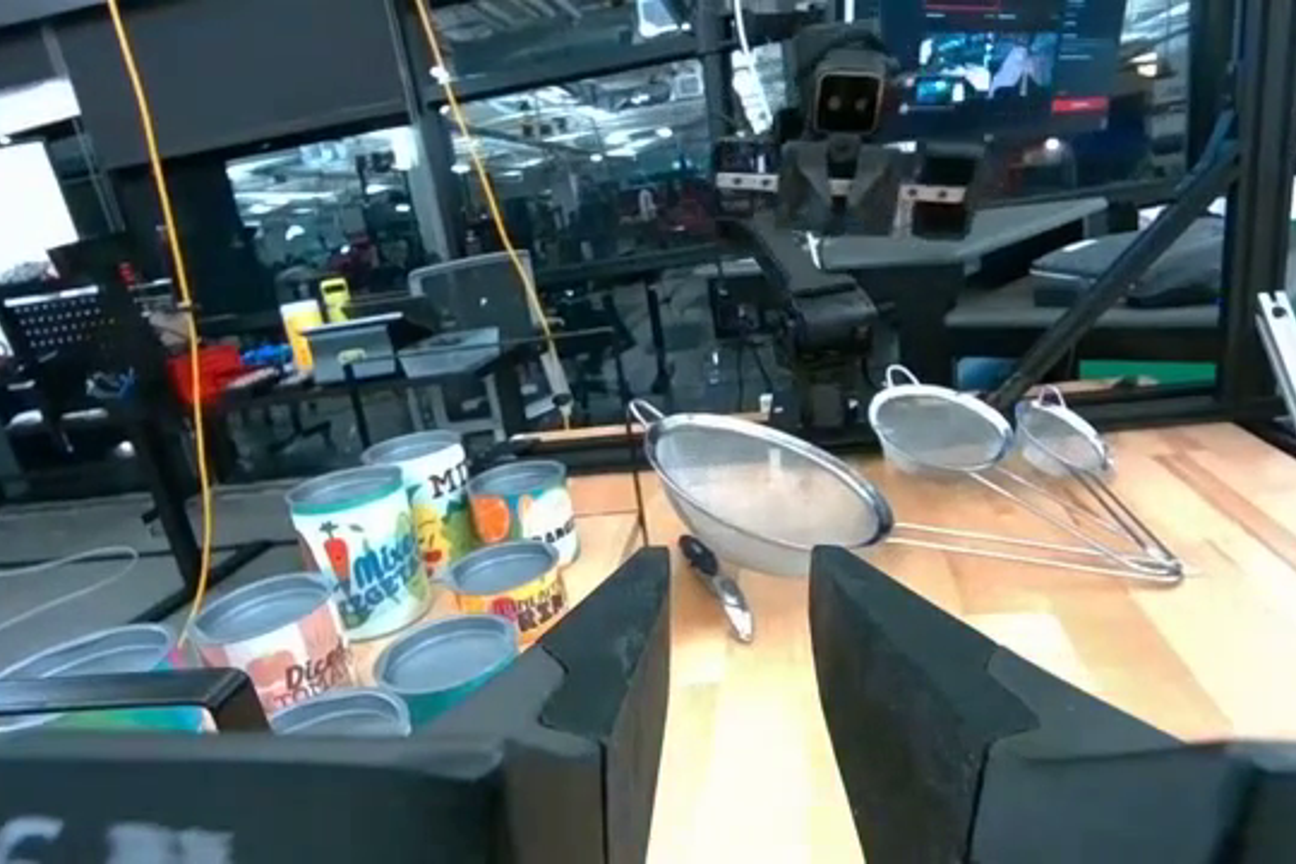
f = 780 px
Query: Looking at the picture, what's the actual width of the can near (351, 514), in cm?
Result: 5.1 cm
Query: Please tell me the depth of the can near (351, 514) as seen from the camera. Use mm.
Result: 420 mm
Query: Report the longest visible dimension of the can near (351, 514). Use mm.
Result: 100 mm
